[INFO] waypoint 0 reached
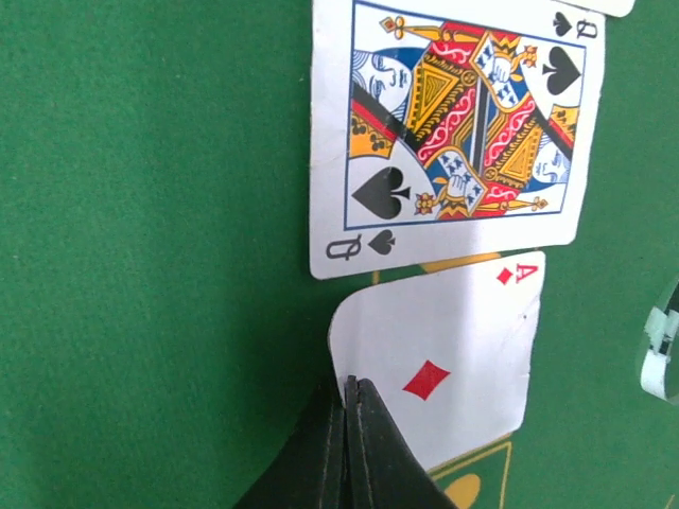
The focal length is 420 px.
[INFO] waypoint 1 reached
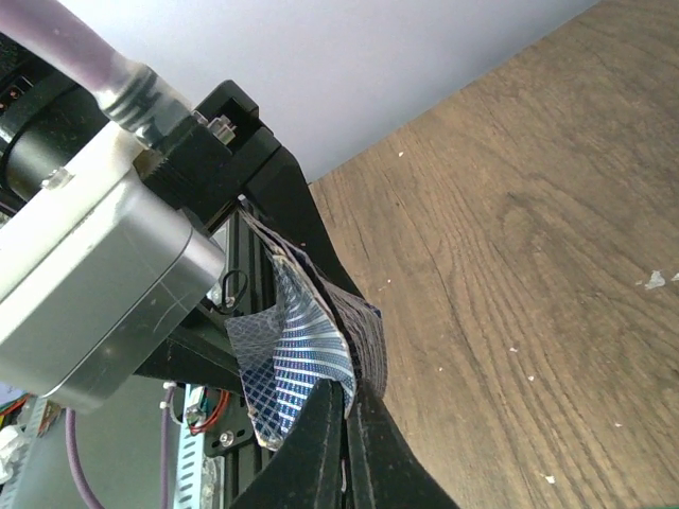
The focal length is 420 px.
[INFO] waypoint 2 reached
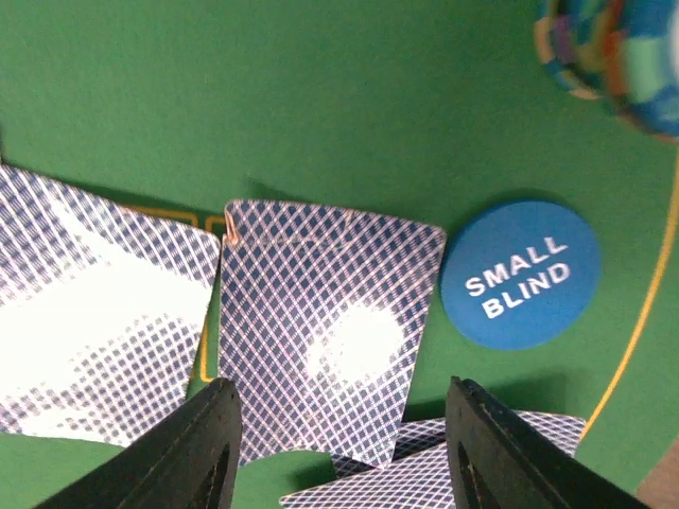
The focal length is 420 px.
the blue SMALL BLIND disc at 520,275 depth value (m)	0.123
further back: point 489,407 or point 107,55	point 107,55
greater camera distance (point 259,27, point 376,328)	point 376,328
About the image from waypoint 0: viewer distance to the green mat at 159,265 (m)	0.071
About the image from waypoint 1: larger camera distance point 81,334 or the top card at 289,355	top card at 289,355
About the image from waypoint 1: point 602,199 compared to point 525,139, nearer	point 602,199
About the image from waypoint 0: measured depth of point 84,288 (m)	0.067
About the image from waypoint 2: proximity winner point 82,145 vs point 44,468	point 82,145
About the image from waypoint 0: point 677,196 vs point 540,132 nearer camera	point 540,132
